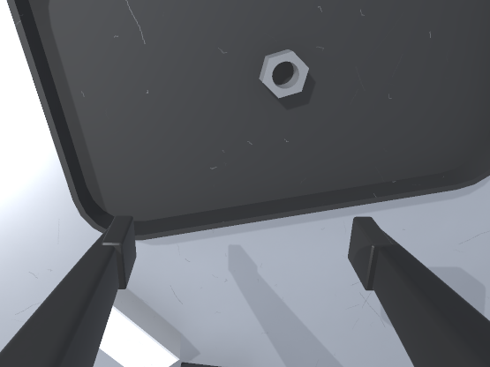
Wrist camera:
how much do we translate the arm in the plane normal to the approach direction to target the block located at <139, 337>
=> Shift it 2.1 inches left and 3.9 inches down.
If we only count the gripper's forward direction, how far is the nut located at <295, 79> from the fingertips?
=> About 2.5 inches along the axis.
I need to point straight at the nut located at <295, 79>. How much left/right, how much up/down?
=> It needs 1.1 inches right and 1.8 inches up.
